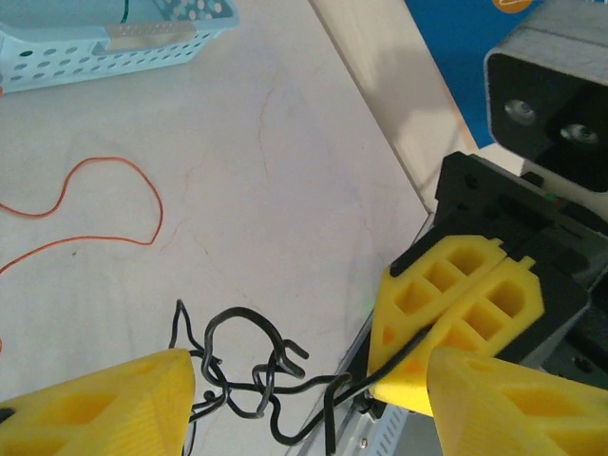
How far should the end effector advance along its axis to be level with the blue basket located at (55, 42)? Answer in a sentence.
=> The along-axis distance from the fingertips to the blue basket works out to 178 millimeters.
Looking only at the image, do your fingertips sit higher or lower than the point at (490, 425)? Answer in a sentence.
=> In the image, the fingertips appear higher than the point at (490, 425).
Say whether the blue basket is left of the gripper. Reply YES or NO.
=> YES
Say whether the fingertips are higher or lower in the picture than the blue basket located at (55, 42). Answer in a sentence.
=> The fingertips are lower in the picture.
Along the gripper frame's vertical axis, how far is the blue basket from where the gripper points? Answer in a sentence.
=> The up/down offset of the blue basket from the tool axis, in the end effector's frame, is 76 millimeters up.
